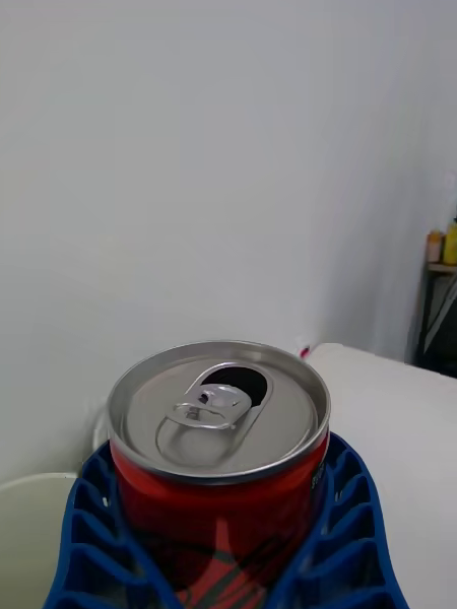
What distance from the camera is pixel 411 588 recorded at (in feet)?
1.623

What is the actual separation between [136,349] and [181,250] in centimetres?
14.5

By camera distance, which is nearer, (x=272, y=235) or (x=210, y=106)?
(x=210, y=106)

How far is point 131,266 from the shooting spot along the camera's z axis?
478 mm

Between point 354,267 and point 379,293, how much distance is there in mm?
283

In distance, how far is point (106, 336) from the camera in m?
0.473

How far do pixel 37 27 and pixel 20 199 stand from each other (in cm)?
14.3

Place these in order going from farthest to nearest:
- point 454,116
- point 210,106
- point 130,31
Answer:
point 454,116, point 210,106, point 130,31

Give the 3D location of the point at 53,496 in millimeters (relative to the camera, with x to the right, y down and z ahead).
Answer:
(-178, 195, 402)

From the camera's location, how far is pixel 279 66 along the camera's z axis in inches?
23.97

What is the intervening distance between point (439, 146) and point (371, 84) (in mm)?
708

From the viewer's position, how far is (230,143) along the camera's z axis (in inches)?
22.23

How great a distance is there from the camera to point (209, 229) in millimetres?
577

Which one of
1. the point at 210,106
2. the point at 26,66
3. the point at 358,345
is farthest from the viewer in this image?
the point at 358,345

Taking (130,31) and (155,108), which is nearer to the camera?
(130,31)

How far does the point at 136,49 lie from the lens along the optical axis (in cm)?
40.8

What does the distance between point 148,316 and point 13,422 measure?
19.5 centimetres

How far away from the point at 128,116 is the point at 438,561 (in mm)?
668

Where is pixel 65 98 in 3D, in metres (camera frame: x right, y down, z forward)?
(-0.151, -0.191, 0.365)

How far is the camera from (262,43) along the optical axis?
22.13 inches

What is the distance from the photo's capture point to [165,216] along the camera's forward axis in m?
0.502

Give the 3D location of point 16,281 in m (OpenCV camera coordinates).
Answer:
(-0.200, -0.022, 0.373)

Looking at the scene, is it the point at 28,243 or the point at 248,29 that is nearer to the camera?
the point at 28,243
